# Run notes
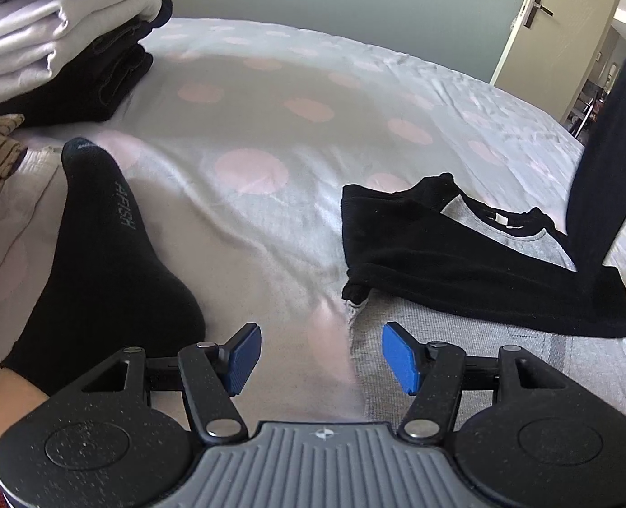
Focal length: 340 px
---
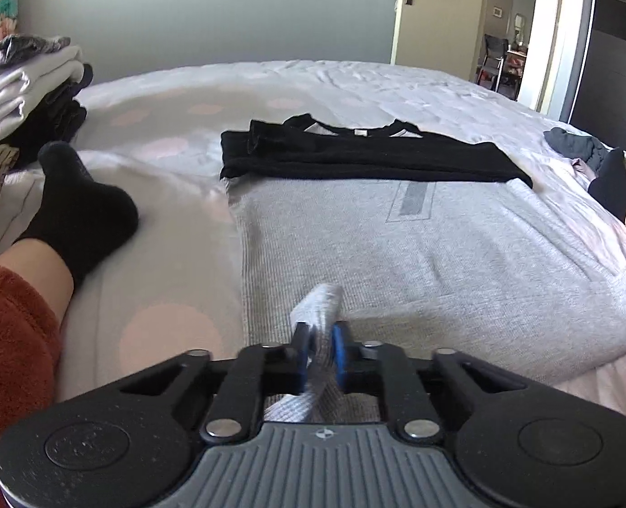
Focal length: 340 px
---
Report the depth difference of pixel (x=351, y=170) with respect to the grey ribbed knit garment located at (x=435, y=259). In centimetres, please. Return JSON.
{"answer_cm": 10.3}
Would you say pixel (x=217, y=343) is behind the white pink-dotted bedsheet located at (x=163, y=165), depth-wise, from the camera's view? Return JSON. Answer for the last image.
{"answer": false}
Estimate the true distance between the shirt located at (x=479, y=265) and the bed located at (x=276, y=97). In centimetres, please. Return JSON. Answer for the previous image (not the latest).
{"answer_cm": 33.9}
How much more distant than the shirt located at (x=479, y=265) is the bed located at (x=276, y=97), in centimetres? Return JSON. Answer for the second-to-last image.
{"answer_cm": 15.5}
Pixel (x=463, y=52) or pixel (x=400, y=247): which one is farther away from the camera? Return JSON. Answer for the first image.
{"answer": "pixel (x=463, y=52)"}
